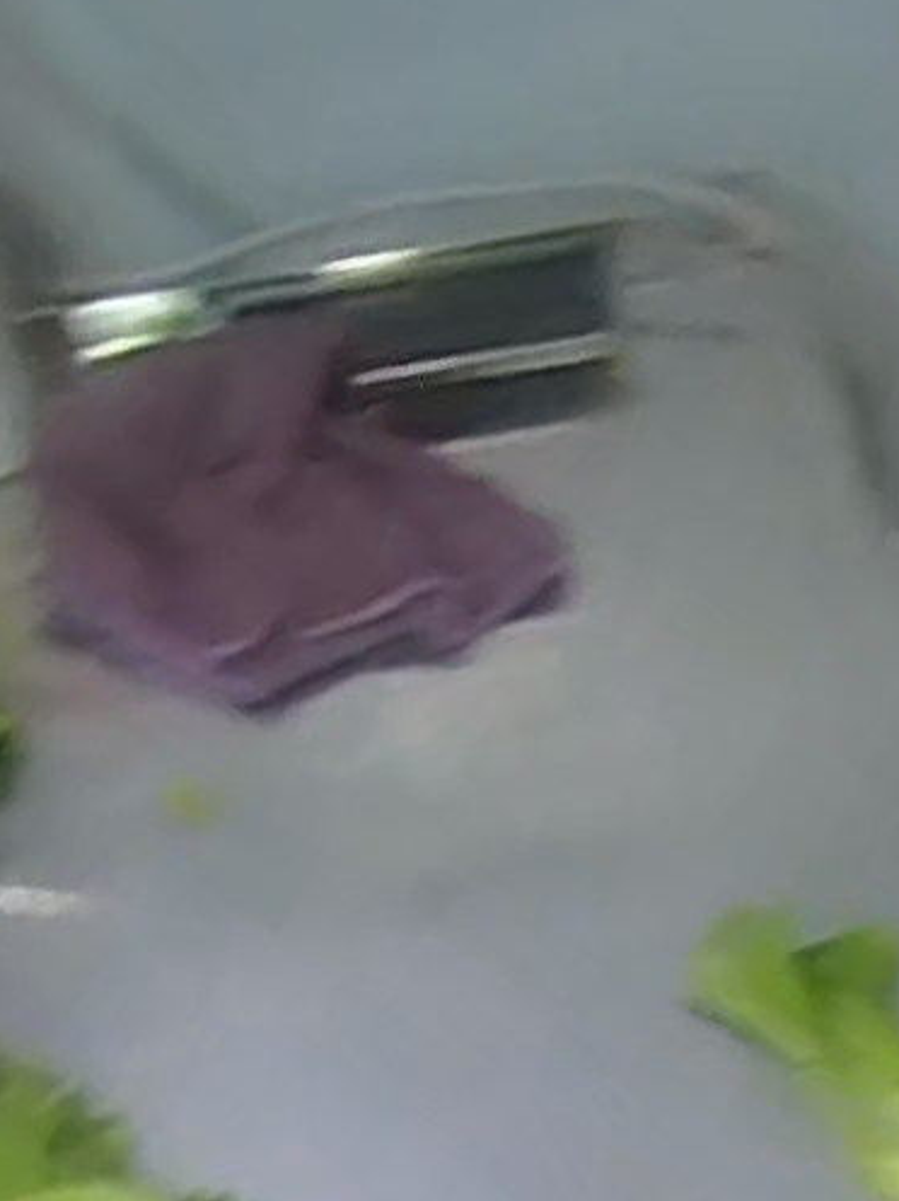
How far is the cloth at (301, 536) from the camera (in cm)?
63.6
